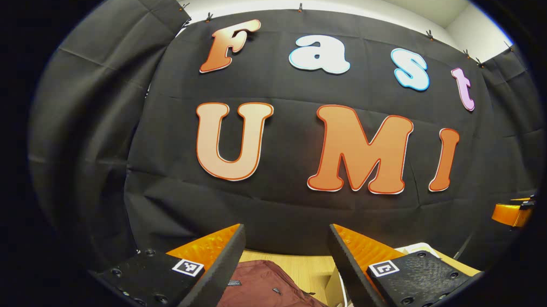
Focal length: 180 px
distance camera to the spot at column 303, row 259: 62.6 cm
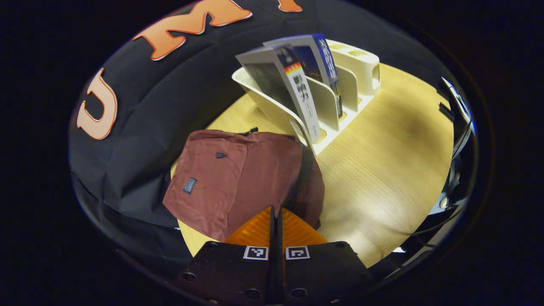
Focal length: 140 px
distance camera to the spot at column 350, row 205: 21.0 cm
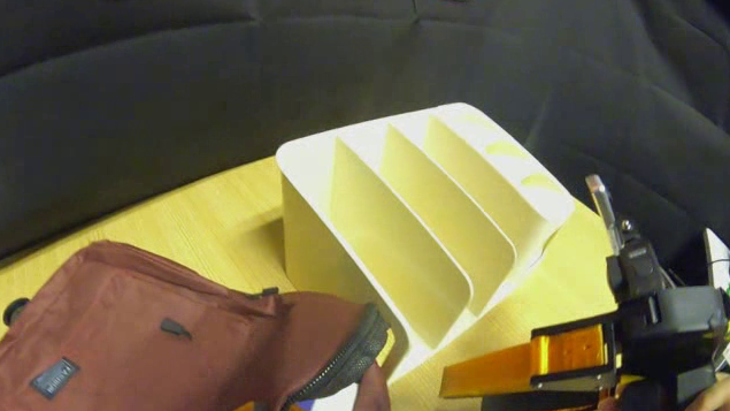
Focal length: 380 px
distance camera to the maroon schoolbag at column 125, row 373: 25.4 cm
